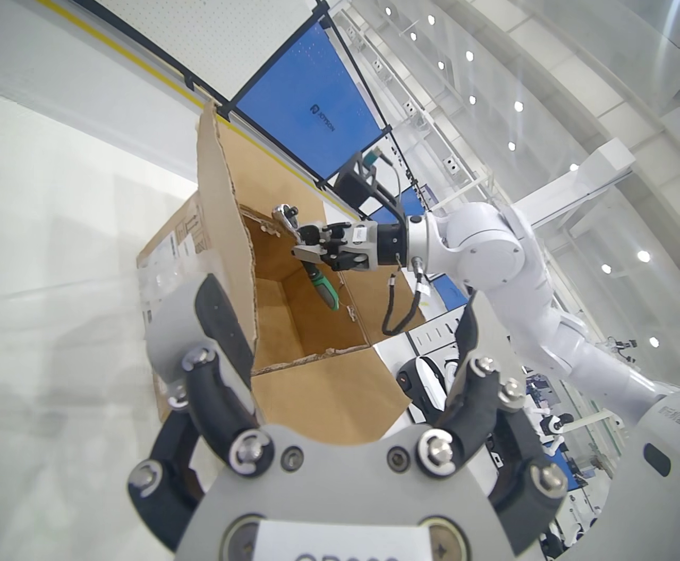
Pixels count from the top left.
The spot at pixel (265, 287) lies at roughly 0.6 meters from the camera.
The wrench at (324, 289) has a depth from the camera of 0.4 meters.
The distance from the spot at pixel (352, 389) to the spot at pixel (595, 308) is 7.0 meters.
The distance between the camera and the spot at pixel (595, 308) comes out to 5.0 meters.
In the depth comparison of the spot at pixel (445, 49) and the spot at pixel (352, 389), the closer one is the spot at pixel (352, 389).
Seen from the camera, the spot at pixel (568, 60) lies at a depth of 3.9 meters.
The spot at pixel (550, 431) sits 3.7 meters from the camera.
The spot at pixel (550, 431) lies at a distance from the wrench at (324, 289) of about 5.1 meters.
